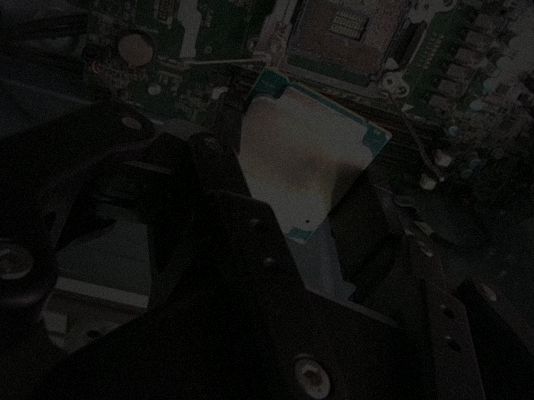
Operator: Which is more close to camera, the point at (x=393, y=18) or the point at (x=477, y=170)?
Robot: the point at (x=393, y=18)
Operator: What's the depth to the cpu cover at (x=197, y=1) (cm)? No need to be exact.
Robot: 25 cm
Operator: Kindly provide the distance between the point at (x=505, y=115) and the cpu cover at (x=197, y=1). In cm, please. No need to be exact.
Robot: 20 cm
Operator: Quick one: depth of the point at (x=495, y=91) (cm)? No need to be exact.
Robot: 28 cm
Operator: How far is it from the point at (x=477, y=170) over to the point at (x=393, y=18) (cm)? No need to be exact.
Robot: 13 cm
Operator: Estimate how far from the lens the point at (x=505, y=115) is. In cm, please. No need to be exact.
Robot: 29 cm
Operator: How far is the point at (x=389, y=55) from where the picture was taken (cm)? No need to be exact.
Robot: 27 cm
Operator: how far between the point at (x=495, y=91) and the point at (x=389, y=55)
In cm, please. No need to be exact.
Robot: 7 cm
